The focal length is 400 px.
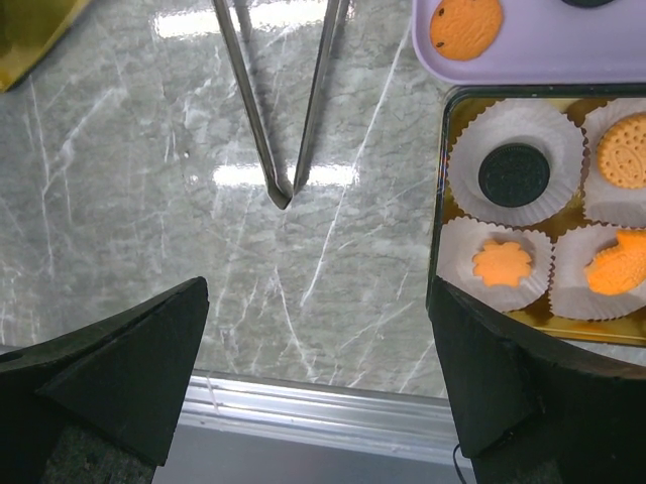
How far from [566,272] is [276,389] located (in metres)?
0.32

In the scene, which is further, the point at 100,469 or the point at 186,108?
the point at 186,108

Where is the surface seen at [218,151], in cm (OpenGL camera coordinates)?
(-9.5, 7.4, -33.4)

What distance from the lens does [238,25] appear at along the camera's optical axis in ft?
0.94

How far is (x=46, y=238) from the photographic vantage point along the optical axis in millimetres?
421

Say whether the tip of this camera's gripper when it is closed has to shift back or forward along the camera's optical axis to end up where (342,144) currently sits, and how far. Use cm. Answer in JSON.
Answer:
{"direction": "forward", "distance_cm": 16.0}

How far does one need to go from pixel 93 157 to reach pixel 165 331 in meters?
0.32

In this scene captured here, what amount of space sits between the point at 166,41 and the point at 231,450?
1.591 feet

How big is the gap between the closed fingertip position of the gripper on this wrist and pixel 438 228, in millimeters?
150

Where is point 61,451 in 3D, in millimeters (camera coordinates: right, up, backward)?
(-49, -39, -72)

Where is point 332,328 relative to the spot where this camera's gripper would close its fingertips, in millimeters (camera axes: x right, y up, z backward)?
(7, -69, -244)

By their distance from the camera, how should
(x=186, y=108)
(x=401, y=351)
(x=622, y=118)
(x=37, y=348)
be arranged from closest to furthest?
(x=37, y=348)
(x=622, y=118)
(x=186, y=108)
(x=401, y=351)

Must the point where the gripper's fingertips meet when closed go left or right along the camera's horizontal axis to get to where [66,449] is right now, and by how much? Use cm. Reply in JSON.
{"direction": "left", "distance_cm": 4.4}

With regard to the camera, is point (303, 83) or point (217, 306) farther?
point (217, 306)

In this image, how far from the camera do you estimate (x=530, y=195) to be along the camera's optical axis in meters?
0.28

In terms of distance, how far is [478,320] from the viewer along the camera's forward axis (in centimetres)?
10.1

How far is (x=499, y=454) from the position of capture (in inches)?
3.47

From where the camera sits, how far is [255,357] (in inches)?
17.14

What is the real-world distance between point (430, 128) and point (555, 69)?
0.09 m

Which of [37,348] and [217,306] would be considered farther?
[217,306]

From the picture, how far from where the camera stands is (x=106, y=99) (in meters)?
0.33

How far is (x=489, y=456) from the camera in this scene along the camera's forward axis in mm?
94

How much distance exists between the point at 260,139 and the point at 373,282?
0.519 ft

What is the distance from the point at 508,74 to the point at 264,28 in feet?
0.56

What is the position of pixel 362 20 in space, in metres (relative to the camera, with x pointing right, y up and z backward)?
(0.022, 0.149, -0.267)

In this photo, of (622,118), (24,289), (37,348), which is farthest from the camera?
(24,289)

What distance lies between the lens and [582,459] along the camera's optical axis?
0.205 ft
